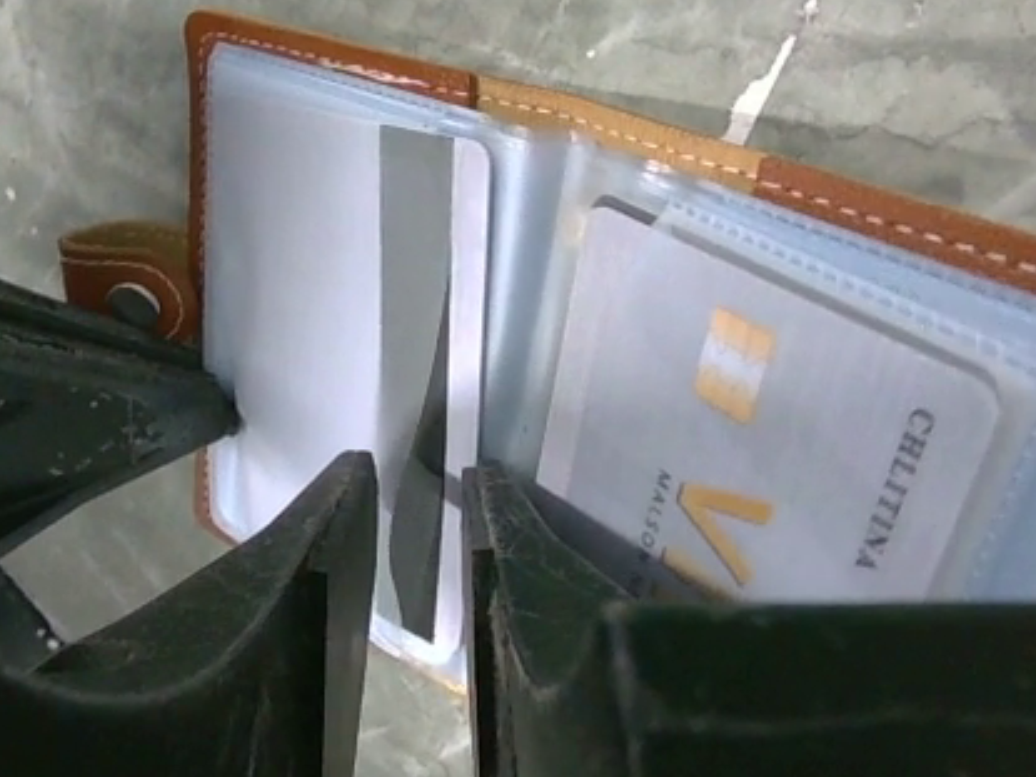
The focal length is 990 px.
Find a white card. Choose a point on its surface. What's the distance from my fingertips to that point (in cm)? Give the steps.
Where the fingertips would meet: at (435, 469), depth ≈ 14.9 cm
White card: at (777, 445), depth ≈ 10.6 cm
Forward = object depth − fingertip depth = 10.6 − 14.9 = -4.3 cm
Right of the fingertips ≈ 3.8 cm
Down from the fingertips ≈ -0.7 cm
Distance = √(forward² + right² + down²) = √((-4.3)² + 3.8² + (-0.7)²) = 5.8 cm
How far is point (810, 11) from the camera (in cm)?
10.8
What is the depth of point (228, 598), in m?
0.091
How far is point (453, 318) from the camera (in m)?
0.141
